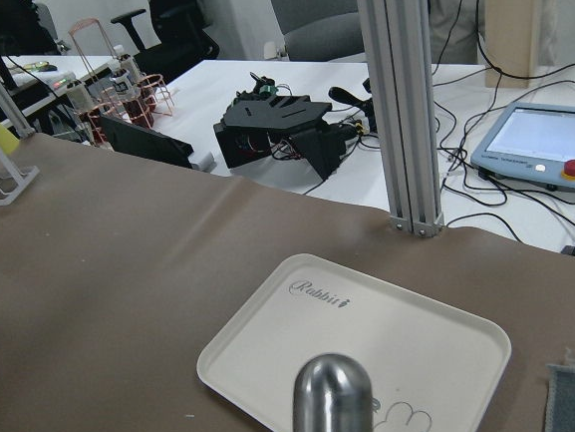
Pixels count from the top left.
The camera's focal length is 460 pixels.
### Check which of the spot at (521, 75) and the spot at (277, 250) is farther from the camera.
spot at (521, 75)

